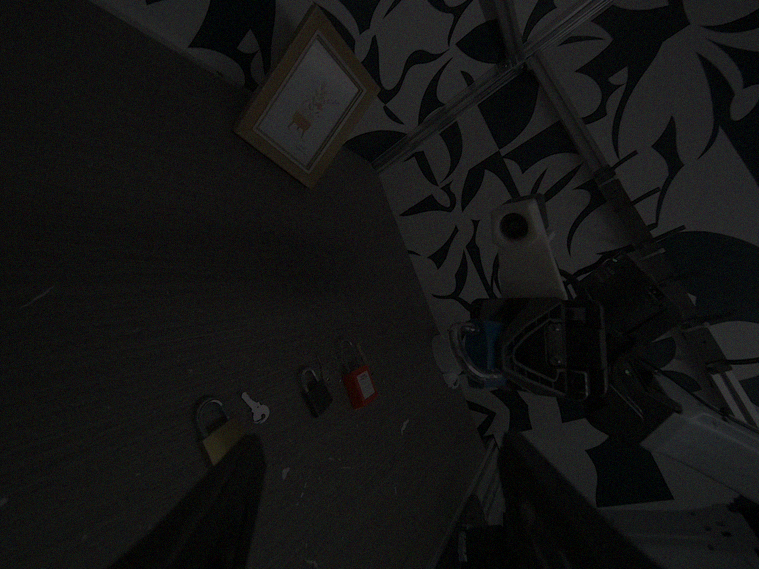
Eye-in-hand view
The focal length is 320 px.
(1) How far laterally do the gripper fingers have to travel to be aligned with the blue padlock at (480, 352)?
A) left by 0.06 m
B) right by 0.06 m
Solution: B
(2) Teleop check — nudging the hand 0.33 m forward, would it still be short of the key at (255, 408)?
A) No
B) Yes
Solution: A
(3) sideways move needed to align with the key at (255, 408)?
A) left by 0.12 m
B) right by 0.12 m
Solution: A
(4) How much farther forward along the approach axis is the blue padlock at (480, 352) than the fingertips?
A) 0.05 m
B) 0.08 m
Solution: B
